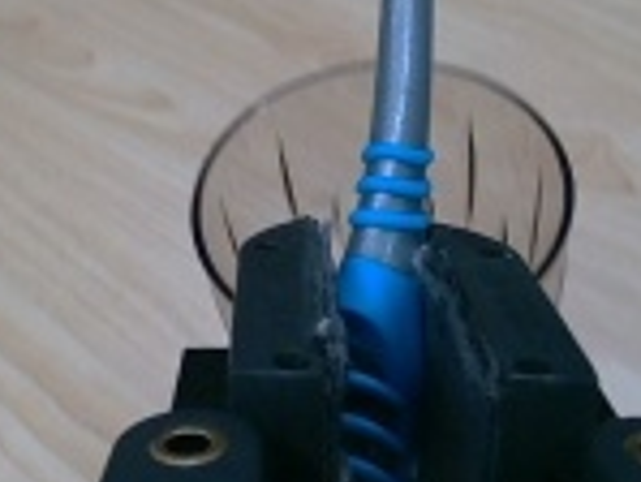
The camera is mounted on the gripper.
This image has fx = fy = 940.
range to the toothbrush seen at (389, 187): 0.101 m
the surface at (316, 32) → the toothbrush seen at (389, 187) length: 0.296 m
the surface at (92, 333)-to-surface at (316, 32) depth gap: 0.083 m
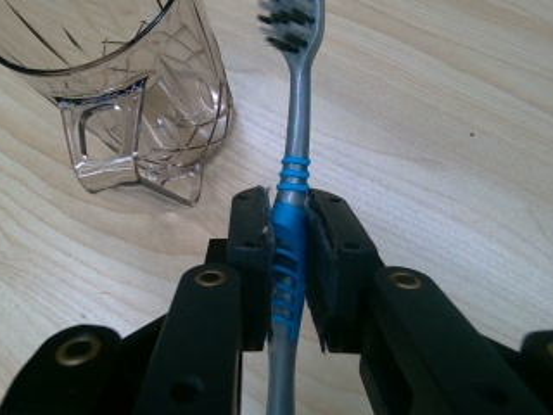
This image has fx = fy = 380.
range to the surface at (184, 206): 0.201 m
the surface at (30, 229) → the surface at (249, 185) length: 0.128 m
the surface at (306, 49)-to-surface at (38, 19) depth gap: 0.048 m
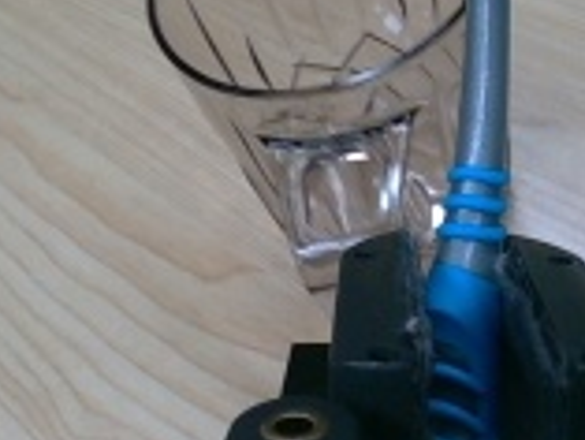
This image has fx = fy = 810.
range to the surface at (374, 344): 0.080 m
the surface at (374, 344) → the surface at (478, 35) length: 0.045 m
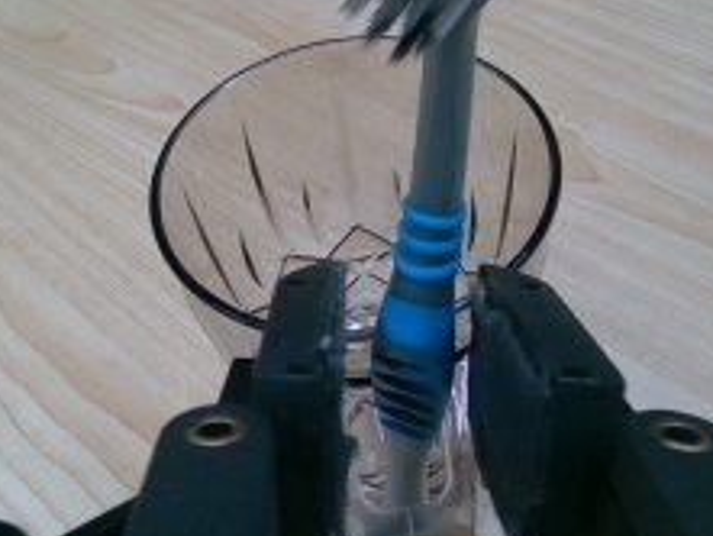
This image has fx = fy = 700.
range to the toothbrush seen at (427, 301): 0.077 m
the surface at (133, 92) → the toothbrush seen at (427, 301) length: 0.277 m
